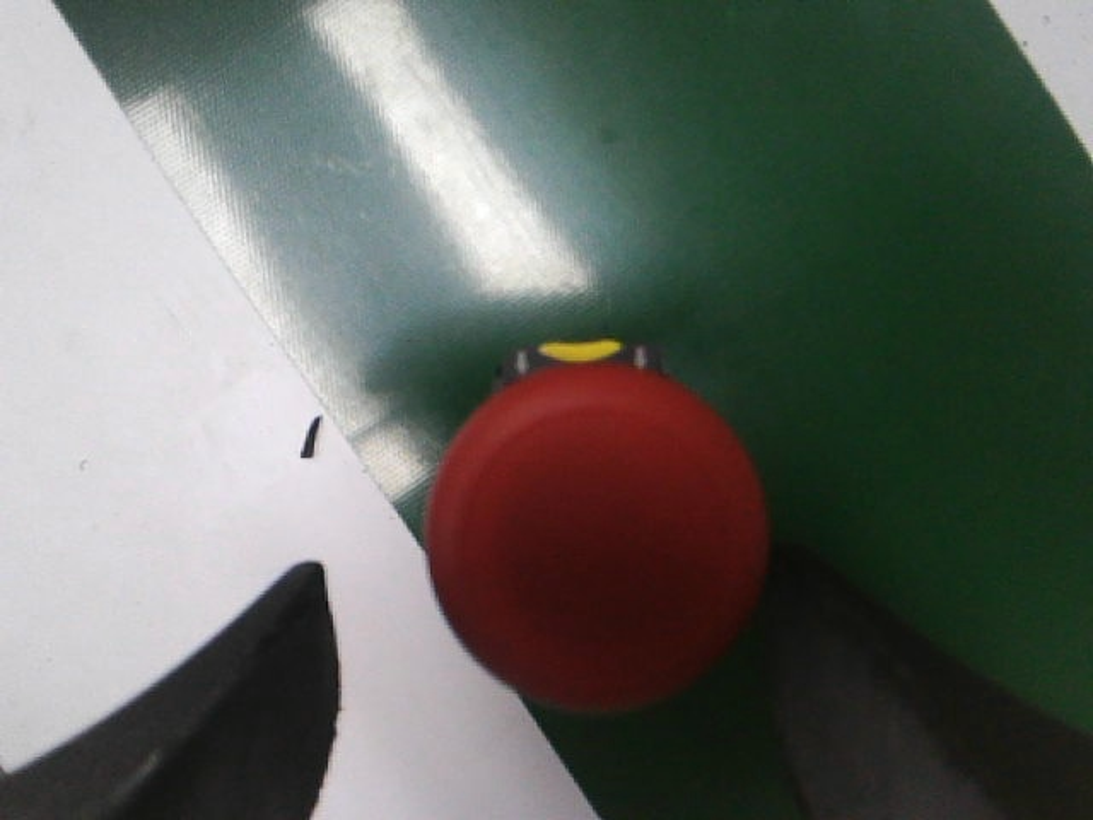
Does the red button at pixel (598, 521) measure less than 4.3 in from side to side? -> Yes.
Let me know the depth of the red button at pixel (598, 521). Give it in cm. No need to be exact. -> 11
